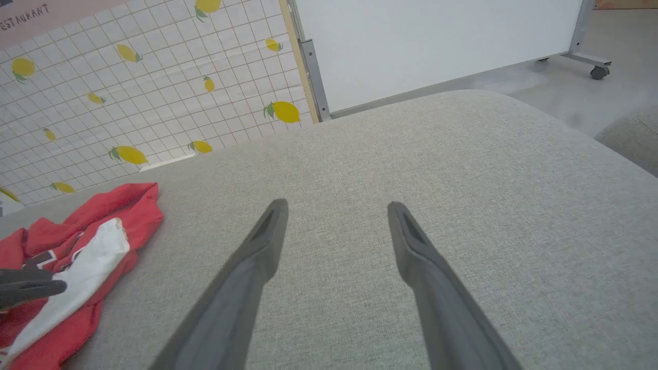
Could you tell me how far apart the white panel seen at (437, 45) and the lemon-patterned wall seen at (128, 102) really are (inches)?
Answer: 44 in
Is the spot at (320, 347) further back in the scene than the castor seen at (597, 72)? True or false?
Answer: False
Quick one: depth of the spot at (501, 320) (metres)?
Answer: 0.16 m
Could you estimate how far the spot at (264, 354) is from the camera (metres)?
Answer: 0.17 m
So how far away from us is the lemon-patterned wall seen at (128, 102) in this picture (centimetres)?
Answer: 79 cm
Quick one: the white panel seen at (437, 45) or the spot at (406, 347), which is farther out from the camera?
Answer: The white panel seen at (437, 45)
